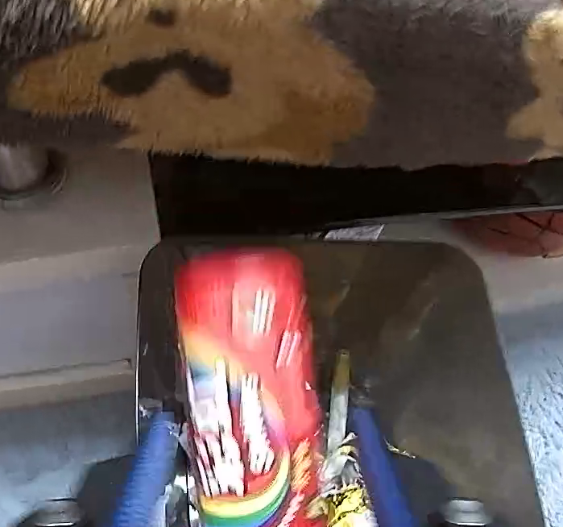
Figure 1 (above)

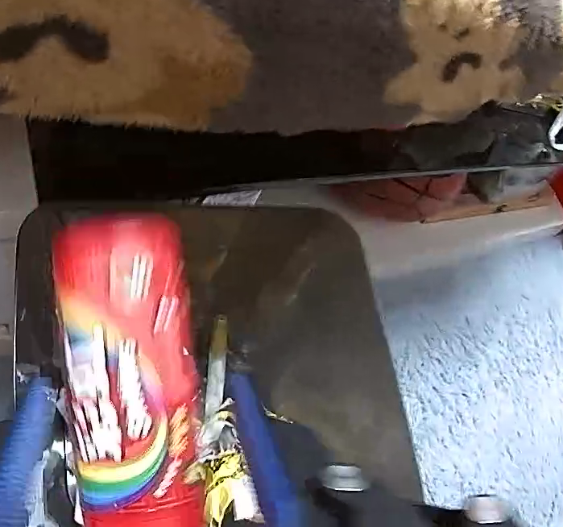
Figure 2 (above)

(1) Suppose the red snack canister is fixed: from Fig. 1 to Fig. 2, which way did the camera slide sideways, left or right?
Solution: right
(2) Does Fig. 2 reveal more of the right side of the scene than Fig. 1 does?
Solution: yes
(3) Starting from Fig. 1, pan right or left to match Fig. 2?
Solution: right
